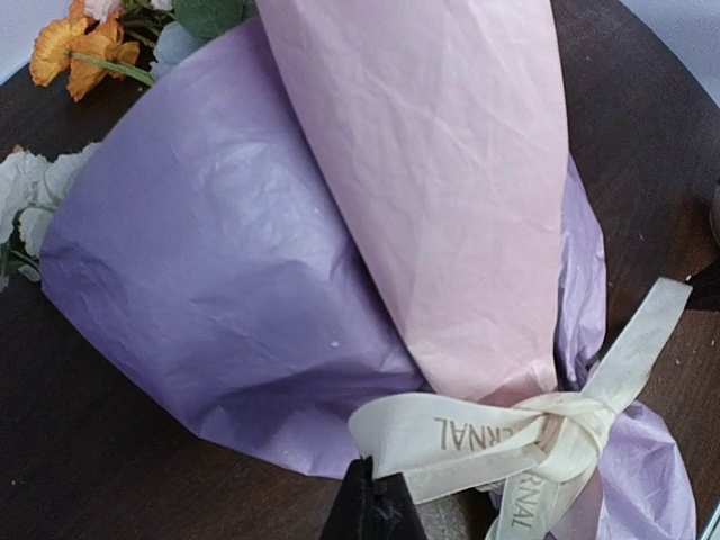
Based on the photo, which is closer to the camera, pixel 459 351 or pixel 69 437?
pixel 459 351

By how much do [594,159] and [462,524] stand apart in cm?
27.3

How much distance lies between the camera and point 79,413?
0.498ft

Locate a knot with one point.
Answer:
[559,423]

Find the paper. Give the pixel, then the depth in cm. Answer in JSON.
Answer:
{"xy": [203, 293], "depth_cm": 8.1}

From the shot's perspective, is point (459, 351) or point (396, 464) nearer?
point (396, 464)

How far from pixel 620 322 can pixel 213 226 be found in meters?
0.254

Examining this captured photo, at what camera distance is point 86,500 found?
0.140 metres

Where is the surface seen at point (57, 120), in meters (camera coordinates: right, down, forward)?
(-0.219, -0.113, 0.188)

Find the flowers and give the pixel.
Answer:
(84, 51)

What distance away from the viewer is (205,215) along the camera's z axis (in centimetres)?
7.6

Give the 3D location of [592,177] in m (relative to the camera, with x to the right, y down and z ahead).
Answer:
(0.169, -0.079, 0.246)

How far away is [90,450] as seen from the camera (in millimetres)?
148

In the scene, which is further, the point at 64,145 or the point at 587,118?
the point at 587,118

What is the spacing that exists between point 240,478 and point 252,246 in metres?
0.138

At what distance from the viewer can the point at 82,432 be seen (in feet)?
0.491

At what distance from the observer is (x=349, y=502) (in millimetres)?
71

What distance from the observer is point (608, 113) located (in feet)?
0.896

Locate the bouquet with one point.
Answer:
(338, 248)

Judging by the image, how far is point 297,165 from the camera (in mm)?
80

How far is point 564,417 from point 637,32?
53.8 cm

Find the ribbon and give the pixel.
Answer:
[450, 433]
